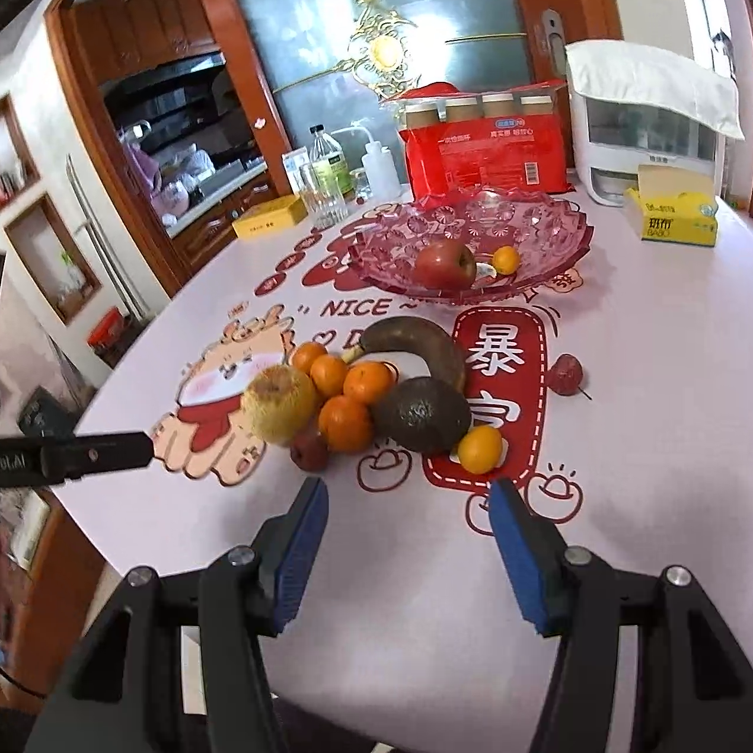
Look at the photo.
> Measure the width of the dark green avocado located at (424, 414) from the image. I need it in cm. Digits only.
6.6
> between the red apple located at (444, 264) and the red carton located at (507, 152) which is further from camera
red carton
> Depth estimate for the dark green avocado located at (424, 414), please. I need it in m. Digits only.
0.252
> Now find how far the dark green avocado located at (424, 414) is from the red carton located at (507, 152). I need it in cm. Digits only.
51.0
